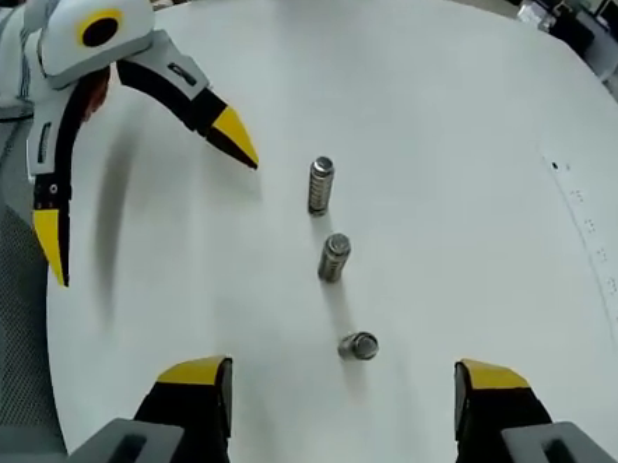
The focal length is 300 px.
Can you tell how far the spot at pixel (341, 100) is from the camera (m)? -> 0.289
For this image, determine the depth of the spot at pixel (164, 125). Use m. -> 0.268
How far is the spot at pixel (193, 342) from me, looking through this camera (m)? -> 0.188
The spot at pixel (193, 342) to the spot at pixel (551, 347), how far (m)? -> 0.304
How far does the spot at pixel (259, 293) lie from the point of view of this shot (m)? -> 0.205
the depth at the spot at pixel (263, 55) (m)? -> 0.321
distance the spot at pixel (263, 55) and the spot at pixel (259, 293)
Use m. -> 0.288
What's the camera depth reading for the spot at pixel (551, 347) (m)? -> 0.188
